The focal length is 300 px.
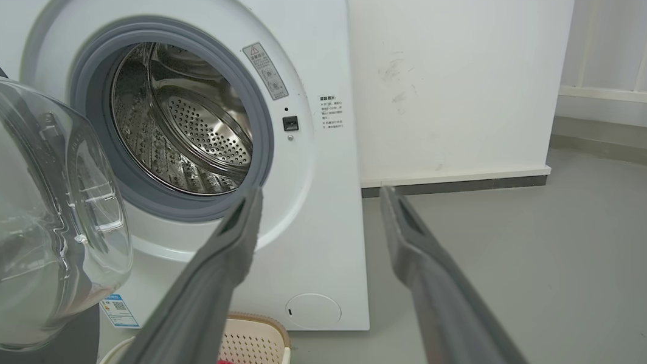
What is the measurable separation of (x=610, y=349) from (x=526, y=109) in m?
0.724

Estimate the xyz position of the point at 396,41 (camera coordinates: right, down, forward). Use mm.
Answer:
(224, -438, 924)

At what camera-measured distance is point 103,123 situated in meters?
0.511

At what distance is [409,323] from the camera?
67.7 cm

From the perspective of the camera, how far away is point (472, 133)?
1.036 meters

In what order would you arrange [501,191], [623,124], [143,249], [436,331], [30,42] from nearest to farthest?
[436,331] → [30,42] → [143,249] → [501,191] → [623,124]

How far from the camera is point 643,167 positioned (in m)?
1.129

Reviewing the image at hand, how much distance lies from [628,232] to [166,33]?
1.219 meters

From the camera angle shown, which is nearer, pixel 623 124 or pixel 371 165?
pixel 371 165

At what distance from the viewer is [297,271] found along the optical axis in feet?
1.861

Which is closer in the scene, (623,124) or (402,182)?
(402,182)

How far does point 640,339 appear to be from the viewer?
57.4 cm

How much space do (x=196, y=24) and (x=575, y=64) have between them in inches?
61.81

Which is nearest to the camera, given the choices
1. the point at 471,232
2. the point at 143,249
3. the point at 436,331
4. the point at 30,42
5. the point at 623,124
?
the point at 436,331

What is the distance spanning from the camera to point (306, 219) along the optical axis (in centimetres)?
51.1

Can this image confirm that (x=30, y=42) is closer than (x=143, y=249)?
Yes

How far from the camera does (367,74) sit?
0.970 meters

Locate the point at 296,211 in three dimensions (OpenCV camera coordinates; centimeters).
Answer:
(-4.7, 4.8, 50.7)

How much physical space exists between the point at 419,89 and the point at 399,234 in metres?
0.993

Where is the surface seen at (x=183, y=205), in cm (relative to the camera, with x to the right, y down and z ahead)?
(-26.7, 4.3, 56.2)

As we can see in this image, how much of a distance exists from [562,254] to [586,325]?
22.6 cm

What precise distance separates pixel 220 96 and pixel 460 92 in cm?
75.1

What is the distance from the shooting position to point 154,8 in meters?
0.389
